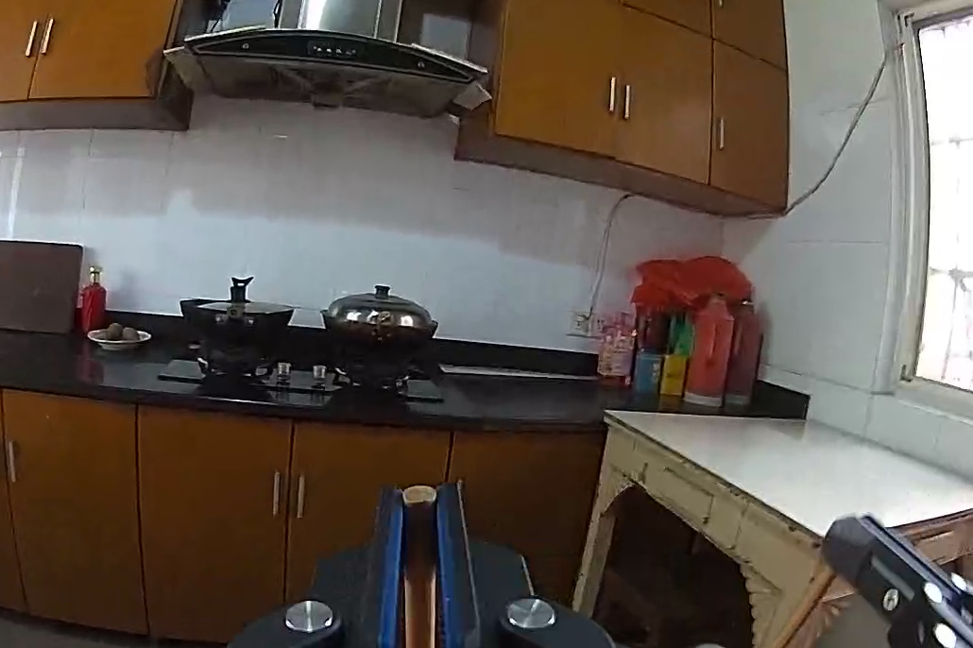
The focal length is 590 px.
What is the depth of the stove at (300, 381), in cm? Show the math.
Physical size ~ 73.9 cm
Edge pixels: (158, 377), (438, 386)
Size in pixels = sqrt((438 - 158)**2 + (386 - 377)**2) = 280 px
Distance from the camera = focal length * physical size / size in pixels = 590 * 73.9 / 280 = 155.7 cm
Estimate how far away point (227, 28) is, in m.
1.61
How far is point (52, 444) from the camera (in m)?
1.19
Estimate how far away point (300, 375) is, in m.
1.49
